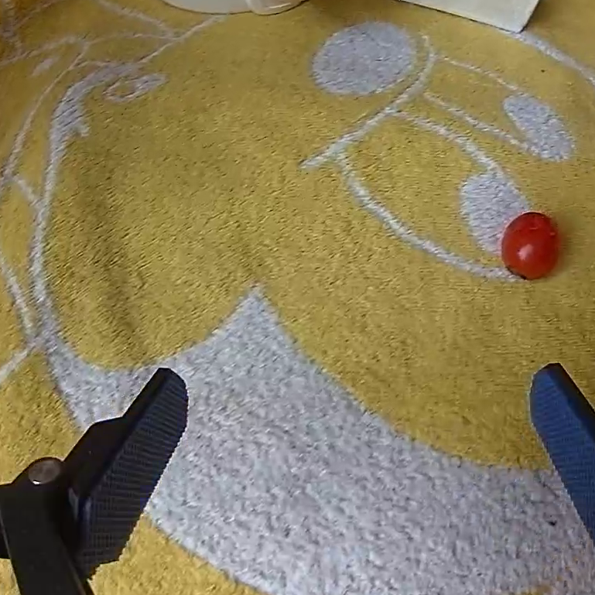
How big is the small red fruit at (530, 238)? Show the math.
Actual size ≈ 2.8 cm
Edges: (530, 212), (530, 278)
Size in pixels = 278 - 212 = 66 px
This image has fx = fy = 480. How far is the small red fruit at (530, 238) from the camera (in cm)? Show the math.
Depth = focal length · actual size / size in pixels = 480 · 2.8 / 66 = 20.4 cm
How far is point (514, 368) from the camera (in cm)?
18.1
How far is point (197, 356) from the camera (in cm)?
16.8
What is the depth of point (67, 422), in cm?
14.7
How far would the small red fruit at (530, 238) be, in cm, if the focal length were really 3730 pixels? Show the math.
Depth = focal length · actual size / size in pixels = 3730 · 2.8 / 66 = 158.2 cm
